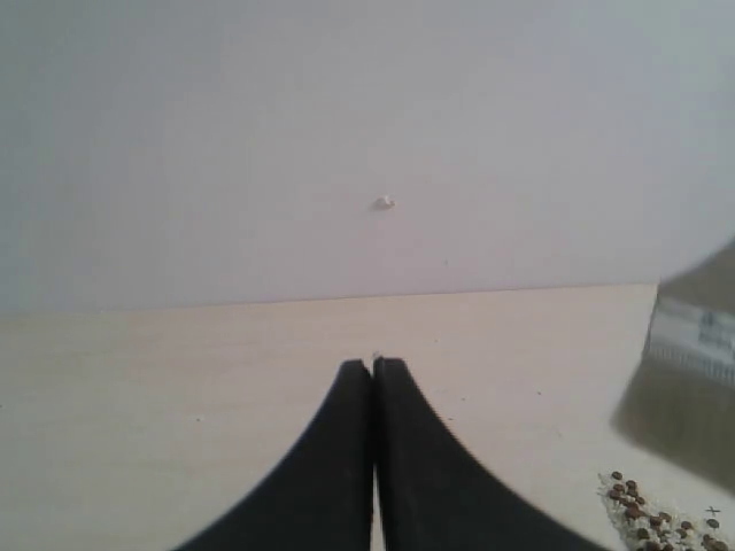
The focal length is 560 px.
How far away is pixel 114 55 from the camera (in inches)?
22.23

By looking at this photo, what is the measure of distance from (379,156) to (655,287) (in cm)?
43.2

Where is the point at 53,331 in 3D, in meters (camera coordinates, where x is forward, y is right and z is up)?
(0.624, -0.341, -0.089)

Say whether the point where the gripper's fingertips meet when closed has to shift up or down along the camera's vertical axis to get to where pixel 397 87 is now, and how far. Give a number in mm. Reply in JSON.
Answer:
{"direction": "up", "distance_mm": 211}

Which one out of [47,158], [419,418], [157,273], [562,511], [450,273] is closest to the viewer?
[419,418]

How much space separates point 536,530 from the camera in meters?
0.06

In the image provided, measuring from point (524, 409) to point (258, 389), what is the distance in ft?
0.80

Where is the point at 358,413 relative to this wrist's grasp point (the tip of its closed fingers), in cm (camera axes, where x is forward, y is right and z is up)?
(-2.8, -0.3, 0.5)

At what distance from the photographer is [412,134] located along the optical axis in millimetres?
649

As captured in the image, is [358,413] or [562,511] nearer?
[358,413]

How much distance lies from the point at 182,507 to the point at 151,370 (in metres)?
0.19

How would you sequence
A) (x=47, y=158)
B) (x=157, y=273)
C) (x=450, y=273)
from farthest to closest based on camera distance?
(x=450, y=273)
(x=157, y=273)
(x=47, y=158)

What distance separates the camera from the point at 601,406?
51.6cm

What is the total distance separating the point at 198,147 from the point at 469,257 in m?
0.36

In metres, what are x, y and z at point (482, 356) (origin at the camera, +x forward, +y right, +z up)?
(0.594, 0.123, -0.112)

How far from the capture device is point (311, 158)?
2.102ft

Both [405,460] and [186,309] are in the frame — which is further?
[186,309]

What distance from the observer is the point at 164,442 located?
0.46 metres

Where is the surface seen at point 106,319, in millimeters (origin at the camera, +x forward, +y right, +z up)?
(651, -296, -80)

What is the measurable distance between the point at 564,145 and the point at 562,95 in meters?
0.06

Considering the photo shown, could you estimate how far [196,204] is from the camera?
25.17 inches

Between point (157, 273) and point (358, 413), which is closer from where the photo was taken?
point (358, 413)

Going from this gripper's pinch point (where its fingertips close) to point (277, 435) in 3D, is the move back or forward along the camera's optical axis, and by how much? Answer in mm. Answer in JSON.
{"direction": "forward", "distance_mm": 347}

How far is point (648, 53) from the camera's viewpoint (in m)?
0.66

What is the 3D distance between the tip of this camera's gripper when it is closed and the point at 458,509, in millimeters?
55

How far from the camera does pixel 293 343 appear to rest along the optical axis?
1.993 feet

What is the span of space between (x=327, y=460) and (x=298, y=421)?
42.5cm
